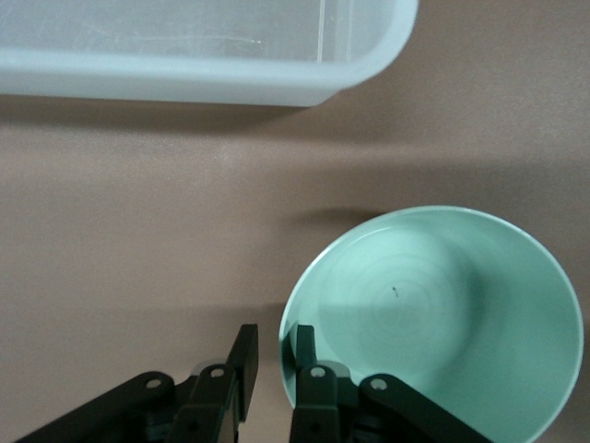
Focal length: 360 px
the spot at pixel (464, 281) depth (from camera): 17.7 centimeters
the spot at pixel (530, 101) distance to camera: 16.7 centimeters
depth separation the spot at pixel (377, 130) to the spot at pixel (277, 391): 2.8 centimeters
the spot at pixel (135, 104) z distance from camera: 16.9 centimeters
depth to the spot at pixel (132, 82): 9.1 centimeters
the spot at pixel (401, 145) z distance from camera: 17.2 centimeters
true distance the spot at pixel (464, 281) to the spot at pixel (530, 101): 9.1 centimeters
